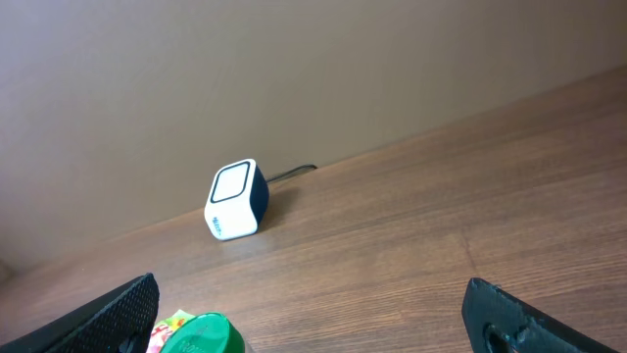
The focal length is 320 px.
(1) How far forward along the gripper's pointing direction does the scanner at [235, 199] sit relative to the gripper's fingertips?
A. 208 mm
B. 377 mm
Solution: B. 377 mm
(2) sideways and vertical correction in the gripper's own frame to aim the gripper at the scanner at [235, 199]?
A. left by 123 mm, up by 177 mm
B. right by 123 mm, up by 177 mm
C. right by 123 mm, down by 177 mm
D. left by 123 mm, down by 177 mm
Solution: D. left by 123 mm, down by 177 mm
